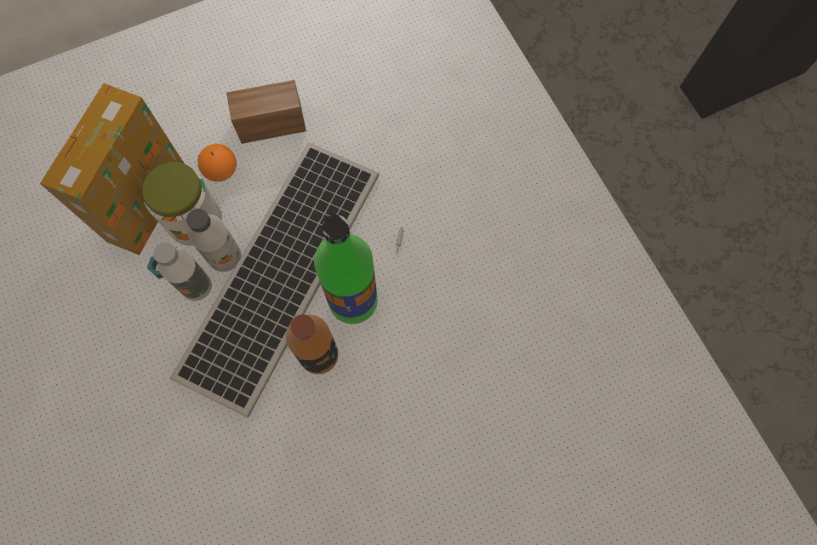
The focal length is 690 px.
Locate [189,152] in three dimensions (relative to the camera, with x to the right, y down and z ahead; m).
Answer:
(-0.364, -0.200, 1.143)

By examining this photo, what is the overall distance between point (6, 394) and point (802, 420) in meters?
1.694

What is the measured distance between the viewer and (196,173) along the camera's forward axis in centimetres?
101.2

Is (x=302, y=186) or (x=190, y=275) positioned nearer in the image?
(x=190, y=275)

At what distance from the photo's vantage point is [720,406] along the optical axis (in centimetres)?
101.9

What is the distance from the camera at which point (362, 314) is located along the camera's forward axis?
101.5 centimetres

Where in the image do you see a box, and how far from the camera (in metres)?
(111, 168), 0.926 metres

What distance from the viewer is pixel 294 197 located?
1101mm

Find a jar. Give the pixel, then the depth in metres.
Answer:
[177, 197], 0.980 metres

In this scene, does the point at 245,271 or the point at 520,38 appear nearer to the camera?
the point at 245,271

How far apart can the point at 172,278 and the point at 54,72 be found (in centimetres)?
50.7

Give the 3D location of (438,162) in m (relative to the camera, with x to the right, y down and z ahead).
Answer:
(0.050, -0.183, 1.141)

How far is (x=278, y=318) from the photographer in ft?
3.407

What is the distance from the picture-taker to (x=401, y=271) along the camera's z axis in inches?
42.56

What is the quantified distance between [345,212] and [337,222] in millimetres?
315

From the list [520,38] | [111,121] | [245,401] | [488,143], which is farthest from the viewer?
[520,38]

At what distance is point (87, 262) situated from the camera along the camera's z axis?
1.081m

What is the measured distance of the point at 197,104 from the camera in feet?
3.844

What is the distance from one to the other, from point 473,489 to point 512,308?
0.275 metres
